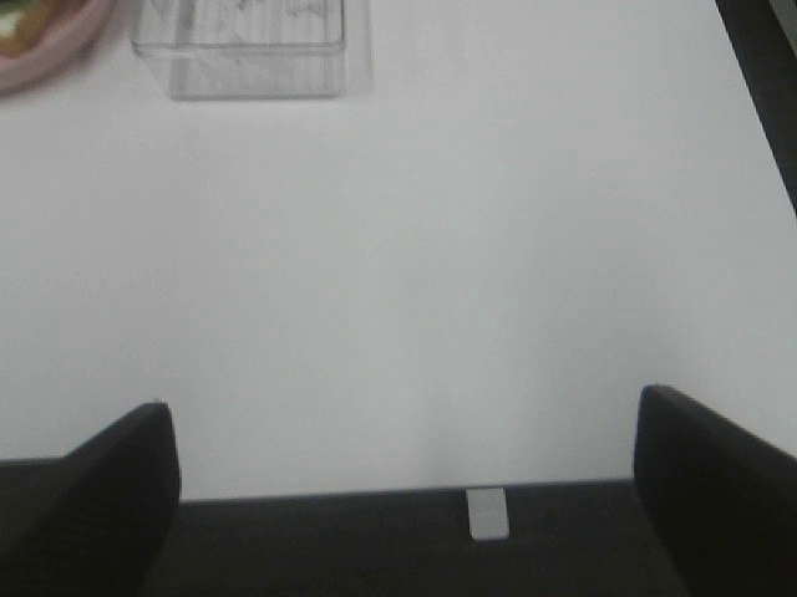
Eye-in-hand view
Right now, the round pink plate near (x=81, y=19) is 41.1 cm from the gripper tips.
